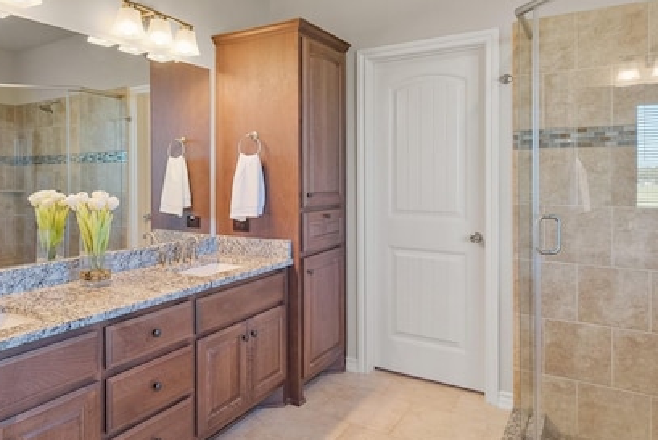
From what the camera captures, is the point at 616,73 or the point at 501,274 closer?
the point at 616,73

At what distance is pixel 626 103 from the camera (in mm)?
2399

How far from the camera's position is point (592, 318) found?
2594 mm

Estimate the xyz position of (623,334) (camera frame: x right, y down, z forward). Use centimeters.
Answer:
(138, 53, 253)

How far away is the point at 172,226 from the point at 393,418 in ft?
5.12

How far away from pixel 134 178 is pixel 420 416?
195cm

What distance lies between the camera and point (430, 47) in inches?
114

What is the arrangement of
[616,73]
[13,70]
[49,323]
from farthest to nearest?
1. [616,73]
2. [13,70]
3. [49,323]

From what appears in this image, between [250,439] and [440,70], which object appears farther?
[440,70]

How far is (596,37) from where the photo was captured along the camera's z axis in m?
2.44

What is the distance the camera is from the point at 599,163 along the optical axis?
249 centimetres

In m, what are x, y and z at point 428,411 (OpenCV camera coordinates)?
(0.52, 1.02, 2.82)

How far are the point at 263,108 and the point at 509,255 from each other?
1590 millimetres

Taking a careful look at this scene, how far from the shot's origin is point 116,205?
2.17 metres

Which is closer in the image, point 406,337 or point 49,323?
point 49,323

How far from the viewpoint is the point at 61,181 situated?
2041 millimetres

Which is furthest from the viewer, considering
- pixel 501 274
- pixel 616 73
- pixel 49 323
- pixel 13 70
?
pixel 501 274

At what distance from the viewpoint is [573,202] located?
8.39 feet

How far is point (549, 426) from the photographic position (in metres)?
2.62

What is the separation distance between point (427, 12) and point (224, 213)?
5.62 feet

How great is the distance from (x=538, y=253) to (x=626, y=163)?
589 millimetres

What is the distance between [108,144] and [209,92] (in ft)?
2.61

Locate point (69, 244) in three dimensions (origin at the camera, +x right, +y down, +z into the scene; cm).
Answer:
(-114, 10, 208)
